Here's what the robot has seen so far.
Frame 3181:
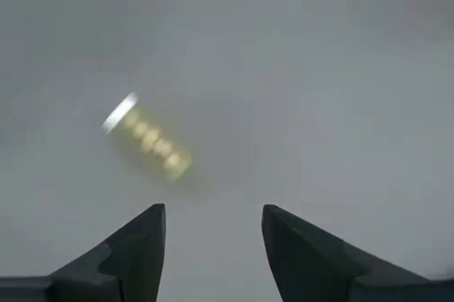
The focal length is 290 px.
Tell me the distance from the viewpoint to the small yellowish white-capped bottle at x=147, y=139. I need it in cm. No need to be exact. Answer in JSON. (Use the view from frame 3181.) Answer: {"estimate_cm": 24}
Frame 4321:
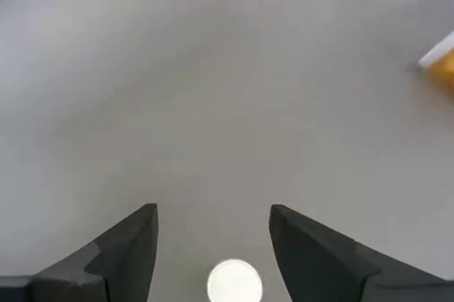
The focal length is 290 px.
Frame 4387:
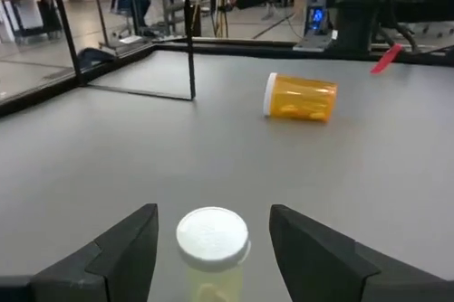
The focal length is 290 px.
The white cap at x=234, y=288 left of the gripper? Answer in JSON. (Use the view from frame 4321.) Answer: {"estimate": false}
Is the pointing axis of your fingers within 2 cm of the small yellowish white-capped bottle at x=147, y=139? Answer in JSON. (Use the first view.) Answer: {"estimate": false}
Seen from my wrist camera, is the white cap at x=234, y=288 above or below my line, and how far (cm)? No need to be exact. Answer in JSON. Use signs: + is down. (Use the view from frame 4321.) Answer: {"down_cm": 5}
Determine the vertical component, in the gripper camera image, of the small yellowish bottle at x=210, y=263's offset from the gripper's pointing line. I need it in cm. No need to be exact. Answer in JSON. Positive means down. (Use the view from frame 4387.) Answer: {"down_cm": 1}
